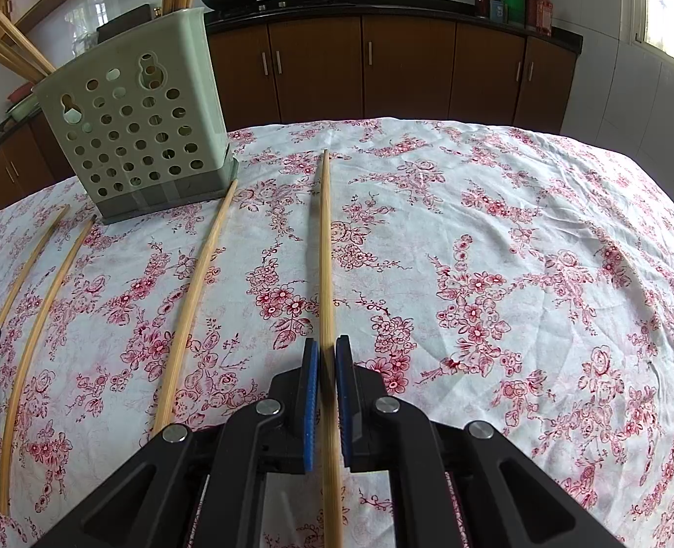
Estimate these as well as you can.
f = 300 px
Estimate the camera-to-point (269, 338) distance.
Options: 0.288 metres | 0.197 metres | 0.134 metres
0.134 metres
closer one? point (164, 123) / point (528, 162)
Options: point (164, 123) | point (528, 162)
point (164, 123)
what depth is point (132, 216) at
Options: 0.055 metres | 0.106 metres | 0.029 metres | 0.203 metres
0.203 metres
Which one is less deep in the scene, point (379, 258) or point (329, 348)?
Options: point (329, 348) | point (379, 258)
point (329, 348)
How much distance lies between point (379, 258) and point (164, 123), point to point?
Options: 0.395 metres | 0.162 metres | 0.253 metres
0.162 metres
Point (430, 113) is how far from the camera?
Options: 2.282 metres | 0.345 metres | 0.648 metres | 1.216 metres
1.216 metres
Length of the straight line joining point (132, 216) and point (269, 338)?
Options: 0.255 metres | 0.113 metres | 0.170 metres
0.170 metres
